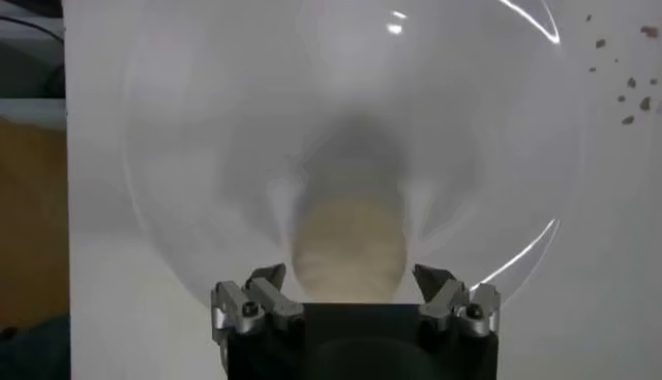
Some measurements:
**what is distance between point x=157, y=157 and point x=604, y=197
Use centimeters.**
34.4

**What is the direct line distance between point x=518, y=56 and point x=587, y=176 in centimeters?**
10.9

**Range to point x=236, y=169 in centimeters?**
25.0

